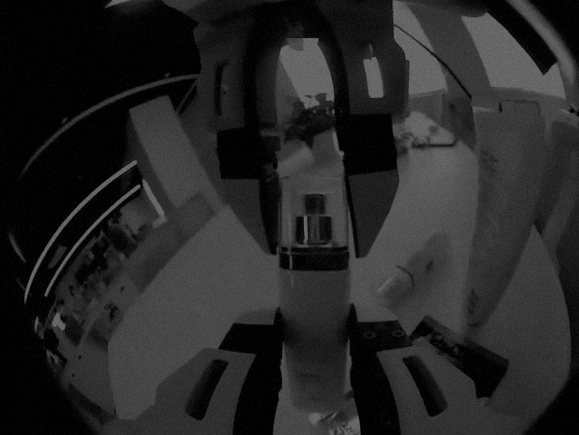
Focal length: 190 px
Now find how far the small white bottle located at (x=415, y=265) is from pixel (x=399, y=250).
It's about 6.6 centimetres.
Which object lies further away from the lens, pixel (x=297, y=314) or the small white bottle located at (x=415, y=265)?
The small white bottle located at (x=415, y=265), by depth.
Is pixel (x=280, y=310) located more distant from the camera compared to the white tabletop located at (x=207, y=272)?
No
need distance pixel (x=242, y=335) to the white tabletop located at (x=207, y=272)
Roughly 46.5 centimetres.
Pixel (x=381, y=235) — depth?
I'd estimate 29.7 centimetres.
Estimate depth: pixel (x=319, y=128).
Pixel (x=319, y=128) sits about 79.1 centimetres away.
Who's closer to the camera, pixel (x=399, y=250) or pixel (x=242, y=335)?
Pixel (x=242, y=335) is nearer the lens.
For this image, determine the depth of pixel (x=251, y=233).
Around 9.9 centimetres.
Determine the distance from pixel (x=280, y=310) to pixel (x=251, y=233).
About 4.5 centimetres.
